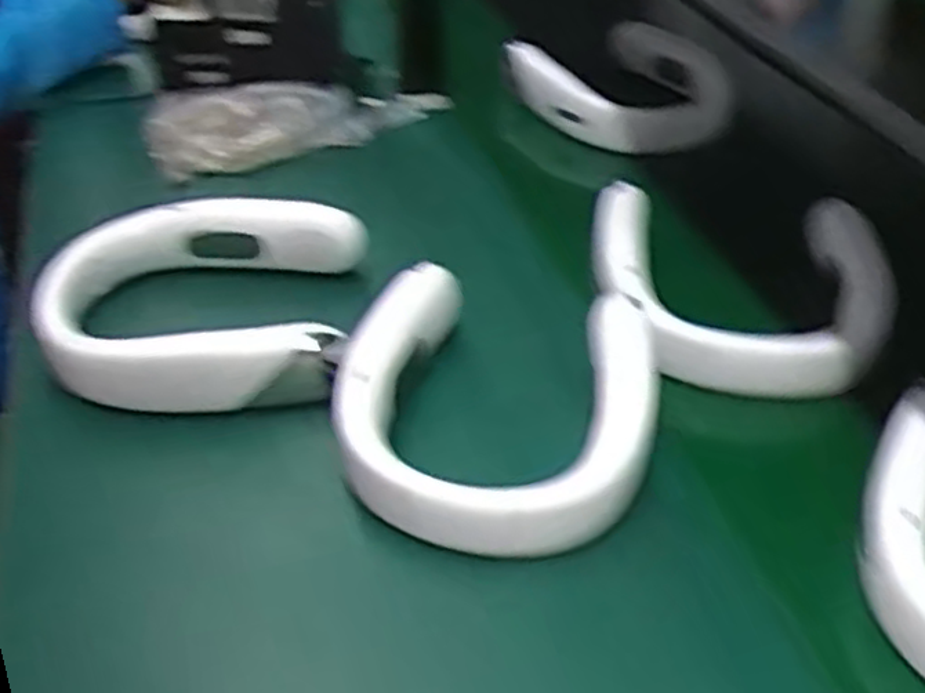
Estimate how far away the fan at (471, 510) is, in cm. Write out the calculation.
Edges: (332, 410), (658, 410)
True span ≈ 19.2 cm
Span in the image = 658 - 332 = 326 px
Focal length ≈ 970 px
Distance from the camera = focal length · true span / span in the image = 970 · 19.2 / 326 = 57.1 cm
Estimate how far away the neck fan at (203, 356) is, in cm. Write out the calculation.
Edges: (33, 333), (345, 335)
True span ≈ 20.7 cm
Span in the image = √((345 - 33)² + (335 - 333)²) = 312 px
Distance from the camera = focal length · true span / span in the image = 970 · 20.7 / 312 = 64.4 cm
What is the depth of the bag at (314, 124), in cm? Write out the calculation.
Edges: (147, 153), (447, 97)
True span ≈ 27.0 cm
Span in the image = √((447 - 147)² + (153 - 97)²) = 305 px
Distance from the camera = focal length · true span / span in the image = 970 · 27.0 / 305 = 85.9 cm
